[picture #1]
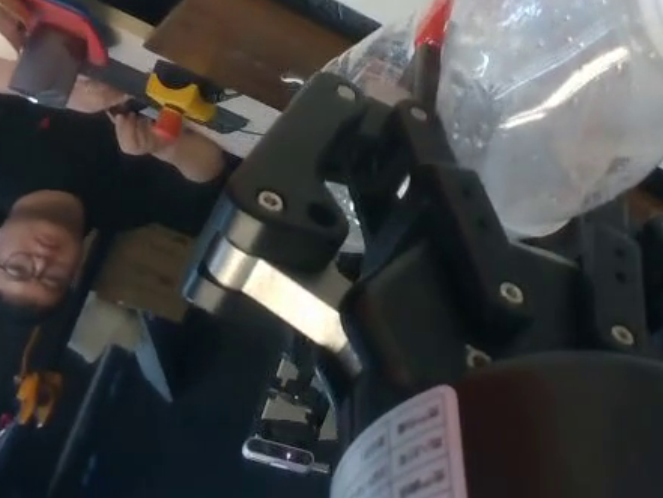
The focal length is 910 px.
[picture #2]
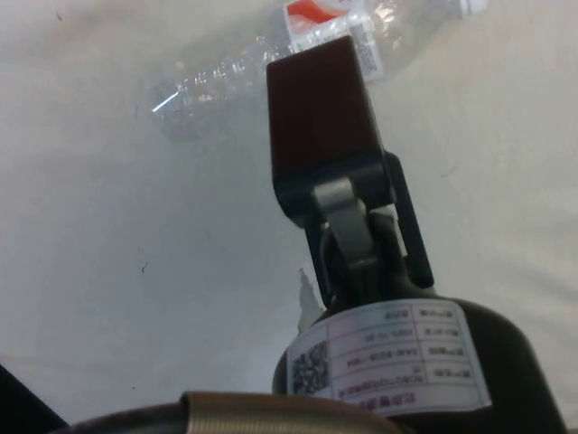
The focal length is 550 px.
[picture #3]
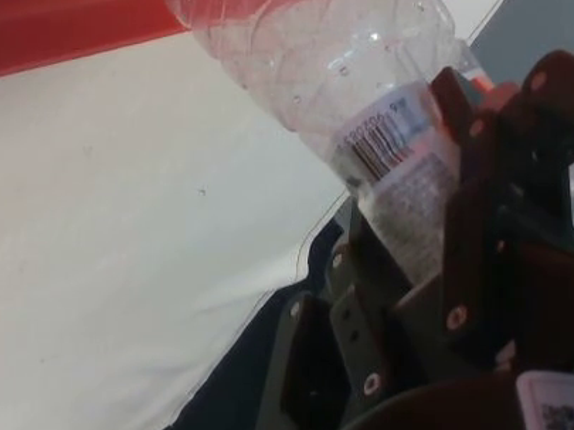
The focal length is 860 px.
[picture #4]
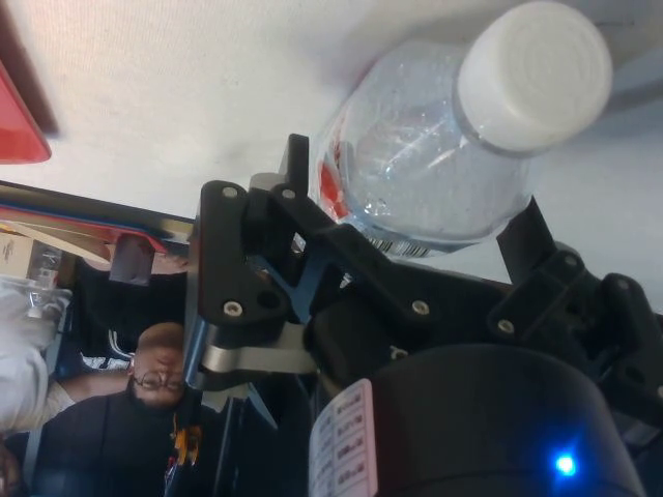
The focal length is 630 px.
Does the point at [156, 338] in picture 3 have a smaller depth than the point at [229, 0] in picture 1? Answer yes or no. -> yes
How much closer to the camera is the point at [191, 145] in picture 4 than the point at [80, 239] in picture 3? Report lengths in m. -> 0.07
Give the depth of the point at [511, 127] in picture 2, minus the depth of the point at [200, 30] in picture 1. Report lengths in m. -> -0.61
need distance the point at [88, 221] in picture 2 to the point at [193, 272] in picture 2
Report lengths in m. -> 0.11
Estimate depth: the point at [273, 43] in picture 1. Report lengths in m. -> 0.99
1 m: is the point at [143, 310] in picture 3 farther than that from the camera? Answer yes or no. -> no
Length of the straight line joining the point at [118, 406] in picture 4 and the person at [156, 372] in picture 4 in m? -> 2.11
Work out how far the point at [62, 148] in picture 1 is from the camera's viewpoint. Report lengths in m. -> 1.96
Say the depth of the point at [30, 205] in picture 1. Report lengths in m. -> 1.96
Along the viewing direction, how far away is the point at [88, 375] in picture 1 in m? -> 3.95
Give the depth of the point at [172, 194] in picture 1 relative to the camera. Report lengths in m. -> 2.14
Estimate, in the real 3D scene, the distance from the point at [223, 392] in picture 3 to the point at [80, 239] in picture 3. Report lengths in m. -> 0.76
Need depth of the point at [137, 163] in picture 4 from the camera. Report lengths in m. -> 0.47
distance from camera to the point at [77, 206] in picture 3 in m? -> 0.43
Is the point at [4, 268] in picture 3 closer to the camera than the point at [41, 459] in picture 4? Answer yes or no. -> yes
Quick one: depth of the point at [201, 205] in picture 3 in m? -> 0.56
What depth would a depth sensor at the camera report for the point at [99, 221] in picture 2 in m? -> 0.50
